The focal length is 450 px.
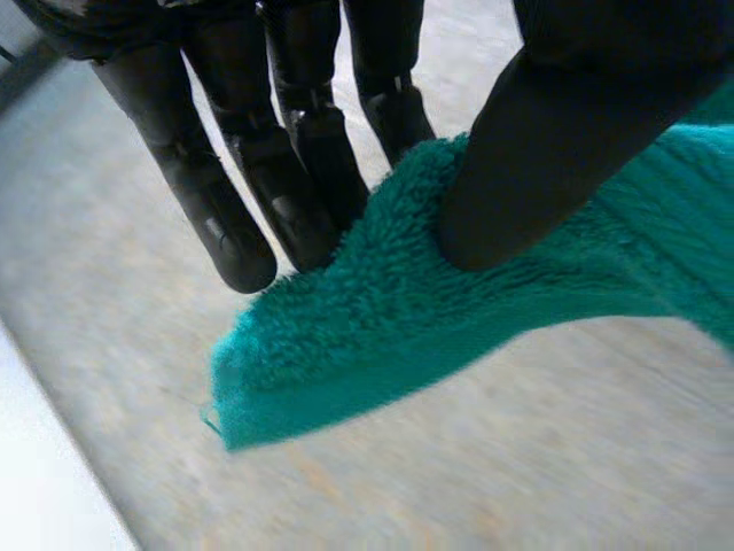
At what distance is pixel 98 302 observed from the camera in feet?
2.40

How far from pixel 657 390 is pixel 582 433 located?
0.09m

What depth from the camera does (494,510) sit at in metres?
0.48

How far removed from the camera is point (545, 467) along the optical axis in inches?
18.95

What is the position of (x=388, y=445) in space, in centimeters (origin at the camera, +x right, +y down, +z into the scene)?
(2.4, 19.9, 53.6)

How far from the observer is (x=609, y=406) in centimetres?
48.7

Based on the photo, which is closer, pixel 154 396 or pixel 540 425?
pixel 540 425

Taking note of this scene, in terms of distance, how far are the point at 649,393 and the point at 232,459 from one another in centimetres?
50.2

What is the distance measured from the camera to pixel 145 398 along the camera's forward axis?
0.65 metres

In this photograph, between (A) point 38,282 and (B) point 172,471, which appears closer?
(B) point 172,471

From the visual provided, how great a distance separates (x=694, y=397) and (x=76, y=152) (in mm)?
1079

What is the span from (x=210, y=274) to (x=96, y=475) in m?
0.32

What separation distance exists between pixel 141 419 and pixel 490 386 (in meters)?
0.48

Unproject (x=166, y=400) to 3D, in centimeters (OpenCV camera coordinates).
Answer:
(-28.6, 17.1, 63.6)

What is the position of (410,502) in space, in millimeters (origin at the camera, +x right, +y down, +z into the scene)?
(47, 252, 506)

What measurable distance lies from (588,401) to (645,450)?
0.225 feet

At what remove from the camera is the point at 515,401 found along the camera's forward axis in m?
0.52

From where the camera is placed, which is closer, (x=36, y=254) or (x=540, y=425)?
(x=540, y=425)

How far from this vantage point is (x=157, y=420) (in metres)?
0.63

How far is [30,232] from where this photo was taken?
83.7 cm

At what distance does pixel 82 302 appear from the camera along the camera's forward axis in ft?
2.43

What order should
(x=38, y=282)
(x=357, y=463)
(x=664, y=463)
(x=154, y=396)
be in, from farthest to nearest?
1. (x=38, y=282)
2. (x=154, y=396)
3. (x=357, y=463)
4. (x=664, y=463)

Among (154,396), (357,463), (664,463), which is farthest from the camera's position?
(154,396)
